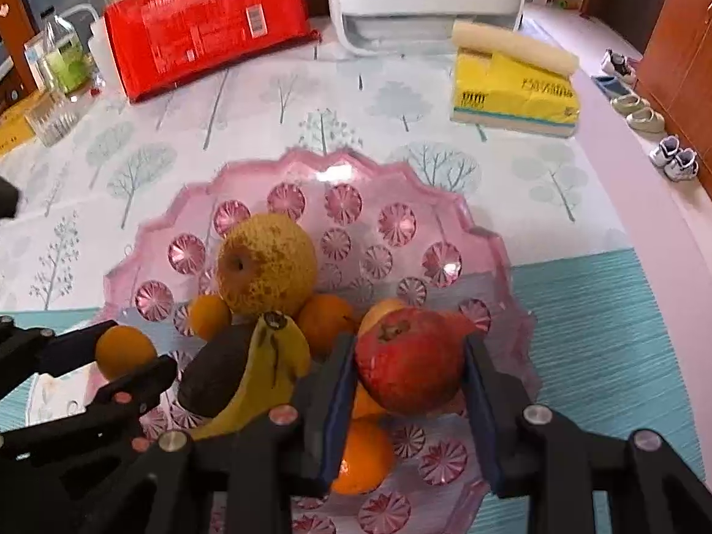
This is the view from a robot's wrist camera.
(1) If depth is the z coordinate along the optical axis, pointing away from the lens, is the depth of the yellow pack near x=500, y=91 lower than that of the red apple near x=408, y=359?
Solution: No.
(2) Seen from the camera, does reaching the banana from its right put the hand between the yellow pack and the banana?
Solution: Yes.
(3) To hold on to the yellow pack for as long as possible while panning, which way should the camera go, left or right?
Solution: Right.
(4) Measuring each object's horizontal distance from the right edge of the image, which is farther, the red package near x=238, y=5 or the red apple?
Solution: The red package.
(5) If a scanner bar swept this photo starting at its right side, which would it pass over sooner, the banana or the red apple?
Solution: The red apple.
(6) With the yellow pack in the right hand and the red apple in the left, each pinched across its width, which hand has the smaller gap between its fingers, right arm or left arm?
Solution: Left arm.
